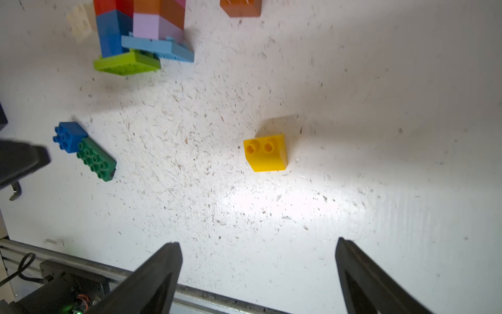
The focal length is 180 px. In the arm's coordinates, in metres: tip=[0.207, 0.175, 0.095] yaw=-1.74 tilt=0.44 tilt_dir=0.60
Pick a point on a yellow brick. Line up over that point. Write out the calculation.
Yellow brick: pixel (265, 149)
Spot straight below the gripper: (283, 192)
Offset right in the picture ≈ -0.011 m
Offset up in the picture ≈ 0.045 m
Picture right, in the arm's axes = (cos(yaw), sin(yaw)) = (cos(-1.74), sin(-1.74)) = (-0.168, -0.986)
Picture up, in the arm's axes = (-sin(yaw), cos(yaw)) = (0.986, -0.168)
Move = offset right × picture right + offset up × picture up = -0.011 × (-0.168, -0.986) + 0.045 × (0.986, -0.168) = (0.046, 0.003) m
Goal = tip + move = (0.207, 0.175) + (0.046, 0.003) = (0.253, 0.178) m
Distance to move = √(0.046² + 0.003²) = 0.046 m
Already lined up (within 0.02 m)? 0.046 ≥ 0.02, so no
